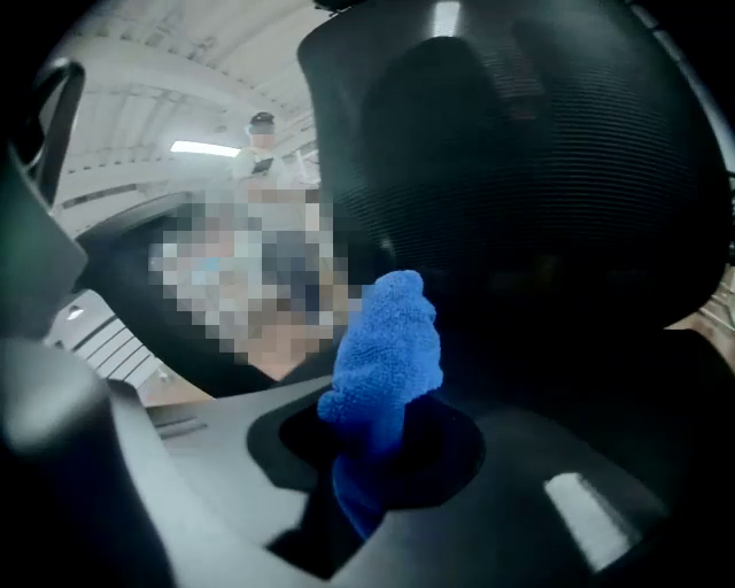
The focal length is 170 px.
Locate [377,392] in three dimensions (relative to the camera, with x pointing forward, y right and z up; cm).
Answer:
(6.8, 0.3, -4.3)

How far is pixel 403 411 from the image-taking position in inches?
2.70

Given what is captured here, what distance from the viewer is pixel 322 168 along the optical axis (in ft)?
0.530

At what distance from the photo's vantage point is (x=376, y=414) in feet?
0.221

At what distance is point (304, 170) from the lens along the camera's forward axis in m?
2.255

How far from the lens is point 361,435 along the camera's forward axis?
6.9 centimetres

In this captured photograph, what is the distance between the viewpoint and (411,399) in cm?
6.9

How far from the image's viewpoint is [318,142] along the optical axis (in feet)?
0.496

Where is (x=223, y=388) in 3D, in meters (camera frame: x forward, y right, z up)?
(0.140, -0.159, -0.105)

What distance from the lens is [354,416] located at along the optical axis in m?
0.067
